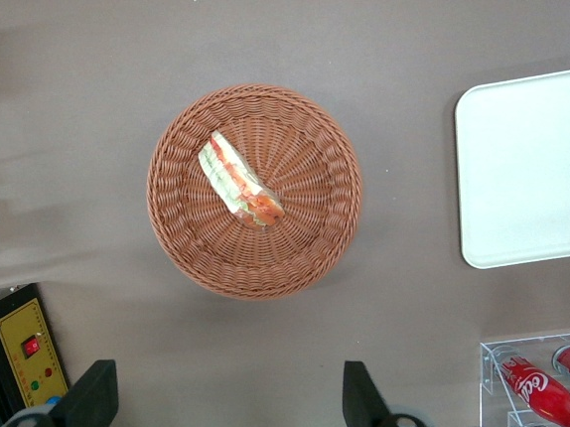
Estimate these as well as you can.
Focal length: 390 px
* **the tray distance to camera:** 21.8 inches
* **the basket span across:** 11.5 inches
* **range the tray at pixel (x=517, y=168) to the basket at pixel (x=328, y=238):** 11.6 inches
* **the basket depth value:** 21.8 inches
